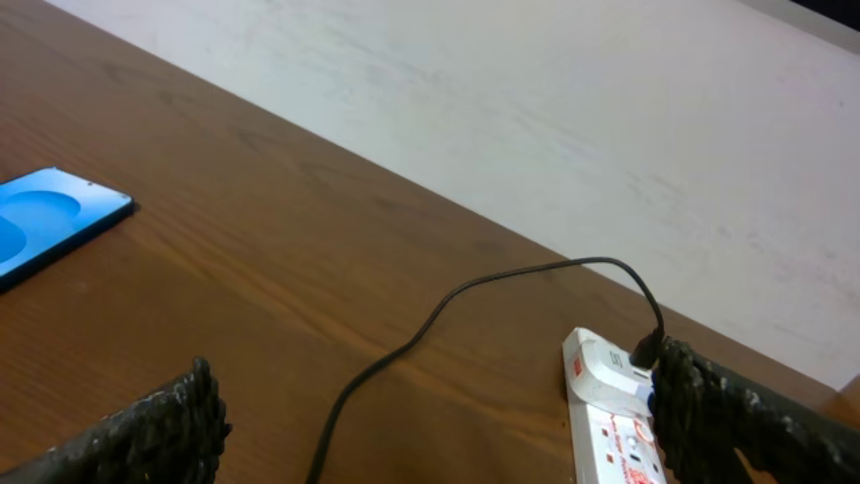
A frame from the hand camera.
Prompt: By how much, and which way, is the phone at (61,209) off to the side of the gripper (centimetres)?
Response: Left 26.6 cm

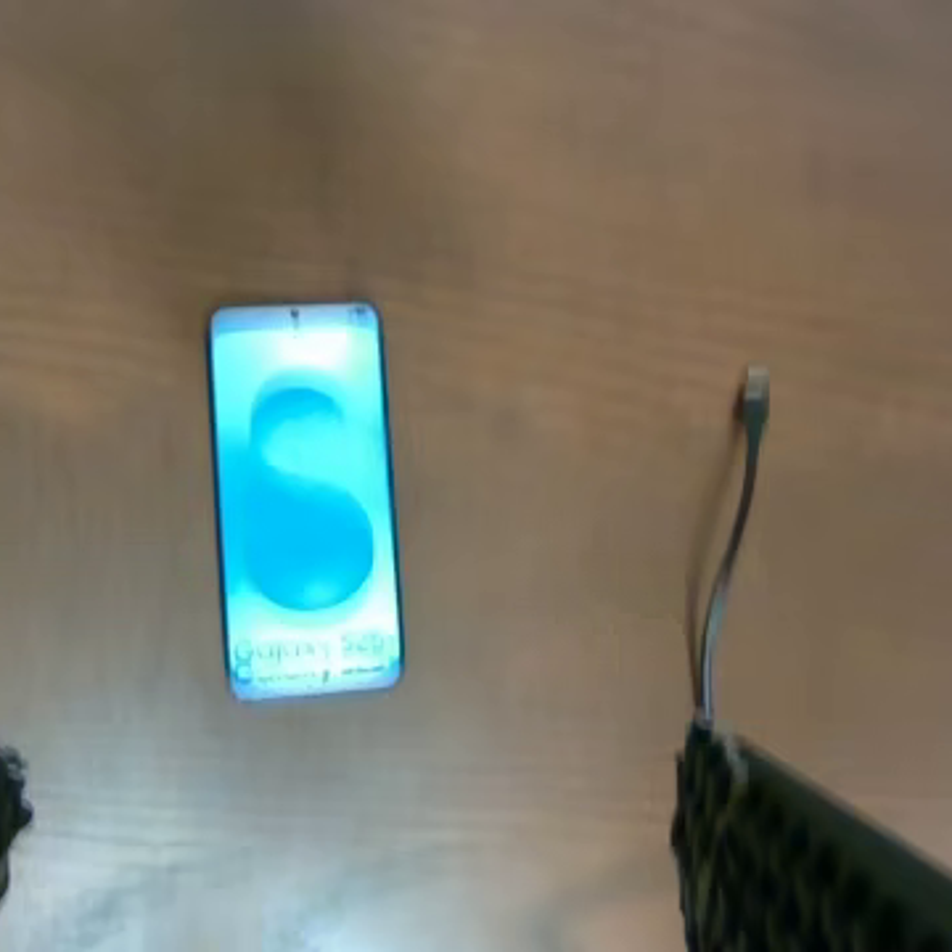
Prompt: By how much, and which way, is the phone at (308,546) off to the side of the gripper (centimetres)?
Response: Left 1.9 cm

